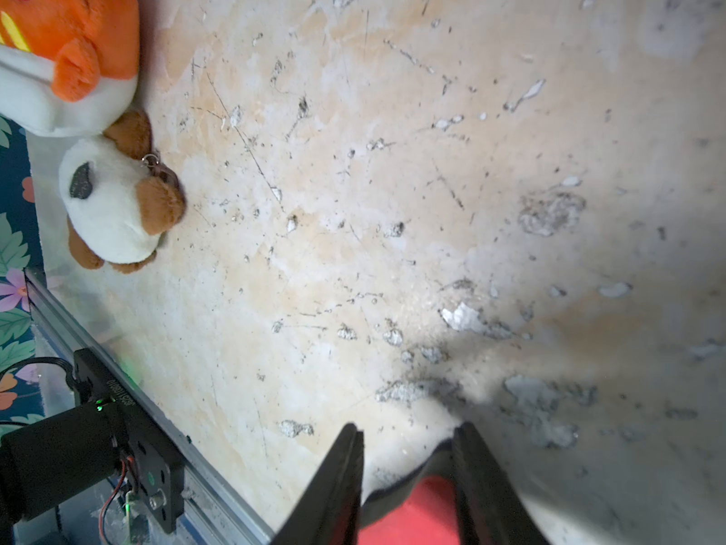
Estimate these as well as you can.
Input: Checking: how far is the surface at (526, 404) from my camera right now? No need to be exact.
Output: 9 centimetres
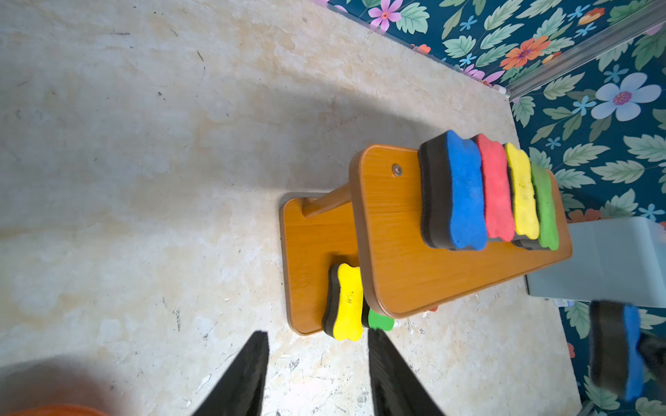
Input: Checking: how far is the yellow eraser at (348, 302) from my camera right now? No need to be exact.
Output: 25 centimetres
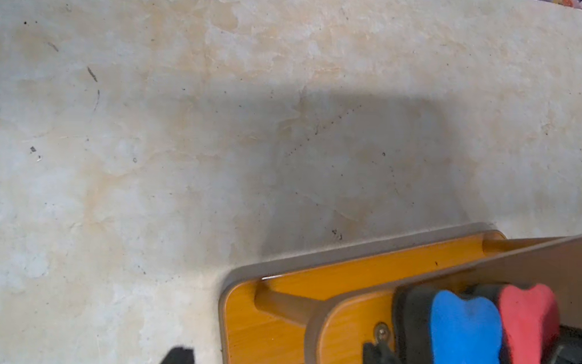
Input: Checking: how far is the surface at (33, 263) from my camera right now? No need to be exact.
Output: 24 centimetres
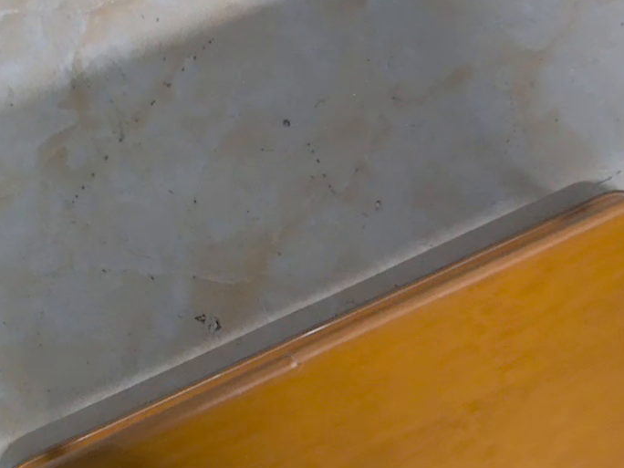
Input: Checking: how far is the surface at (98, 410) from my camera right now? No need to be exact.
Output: 23 centimetres
